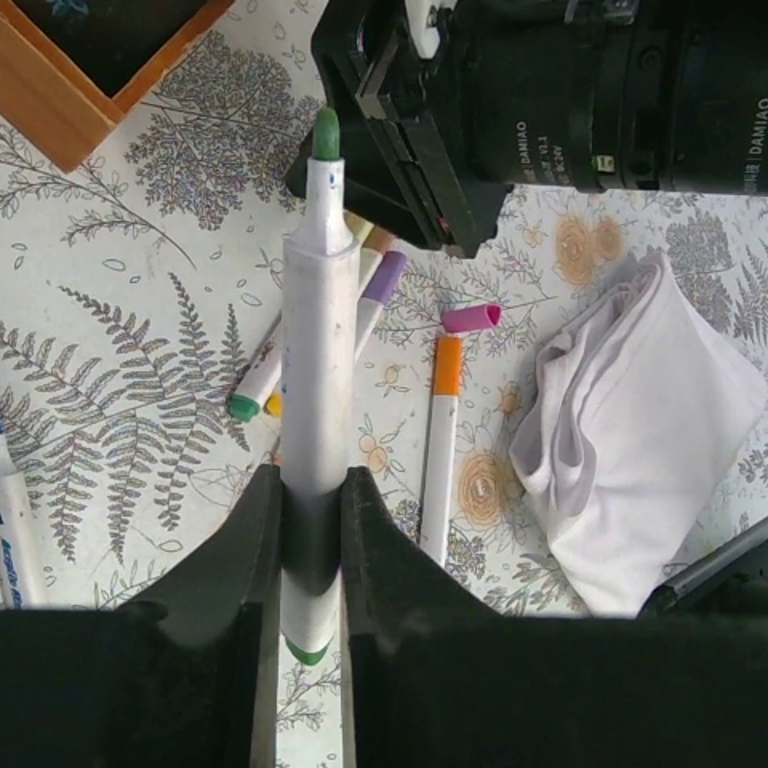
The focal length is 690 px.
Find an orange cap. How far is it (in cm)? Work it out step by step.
Location: (450, 344)
Opposite edges: (448, 336), (448, 394)
Span in the image = 394 - 336 = 58 px
Real span ~ 3.0 cm
Distance = focal length * real span / span in the image = 690 * 3.0 / 58 = 35.7 cm
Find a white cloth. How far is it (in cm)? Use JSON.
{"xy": [648, 407], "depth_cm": 42.8}
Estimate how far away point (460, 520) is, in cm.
36.1
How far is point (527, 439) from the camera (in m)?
0.379
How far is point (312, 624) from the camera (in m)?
0.126
